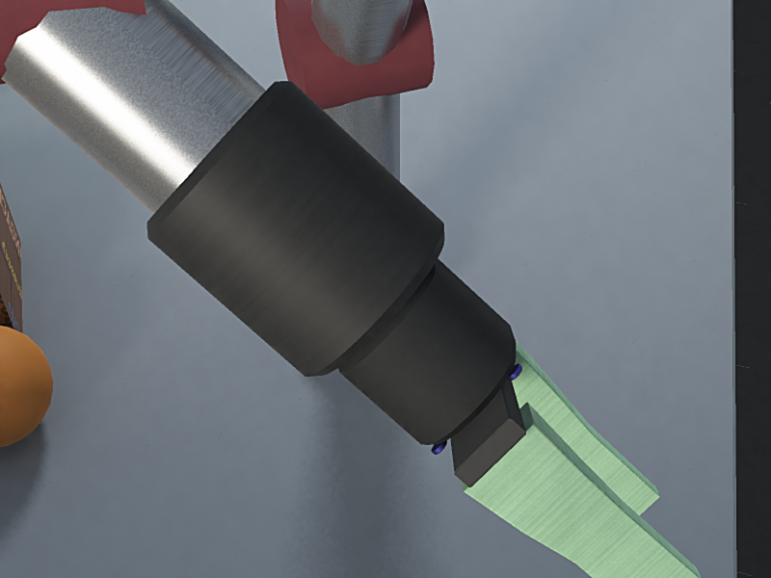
The camera's distance to point (257, 132) comes out to 30.0 cm.
Comparing point (503, 295) with point (458, 301), the object at greater depth is point (503, 295).
The camera's distance to point (340, 354) comes out to 31.1 cm.
Looking at point (496, 468) and point (6, 357), the camera sits closer to point (496, 468).
The range from the camera to point (43, 275) is 75.3 cm.
In the real scene, point (458, 301) and point (503, 295) are separated by 42.3 cm, point to point.
The distance from point (340, 354) to point (257, 132) is 5.9 cm.
